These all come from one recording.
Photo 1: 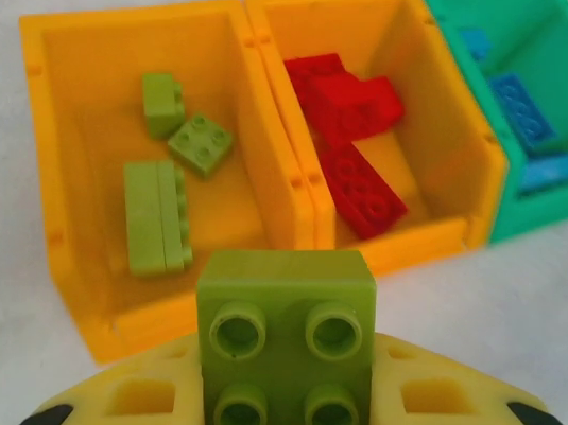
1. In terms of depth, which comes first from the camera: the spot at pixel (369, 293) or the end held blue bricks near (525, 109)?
The spot at pixel (369, 293)
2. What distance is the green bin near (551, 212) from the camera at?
28.1 cm
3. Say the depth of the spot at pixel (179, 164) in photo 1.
27.9 cm
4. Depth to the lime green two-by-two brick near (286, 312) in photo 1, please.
7.1 cm
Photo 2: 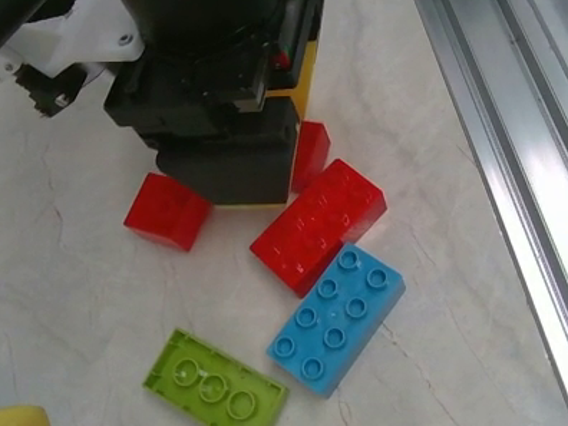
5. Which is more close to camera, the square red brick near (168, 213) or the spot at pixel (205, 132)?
The spot at pixel (205, 132)
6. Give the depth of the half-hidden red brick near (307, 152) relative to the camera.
28.1 cm
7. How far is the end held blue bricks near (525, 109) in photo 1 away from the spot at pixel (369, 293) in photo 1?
32.6 cm
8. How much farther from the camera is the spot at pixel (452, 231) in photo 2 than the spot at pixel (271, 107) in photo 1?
4.7 cm
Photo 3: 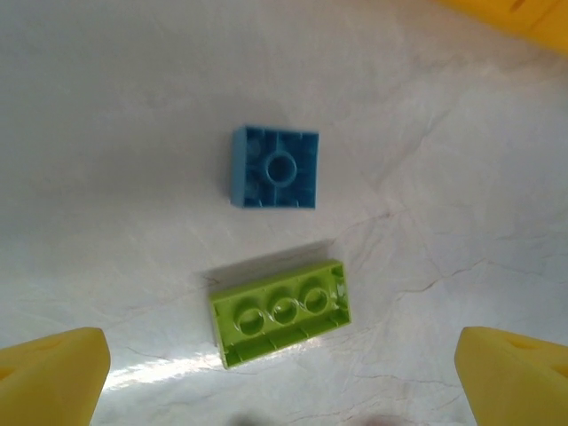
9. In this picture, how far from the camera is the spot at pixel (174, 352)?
15.2 cm
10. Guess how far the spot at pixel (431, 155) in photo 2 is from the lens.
28.8 cm
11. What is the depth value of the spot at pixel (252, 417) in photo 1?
7.5 cm
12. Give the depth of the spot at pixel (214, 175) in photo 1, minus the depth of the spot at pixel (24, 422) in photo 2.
19.4 cm
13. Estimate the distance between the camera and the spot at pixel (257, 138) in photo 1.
23.8 cm
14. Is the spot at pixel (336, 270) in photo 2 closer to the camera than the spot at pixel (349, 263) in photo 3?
No
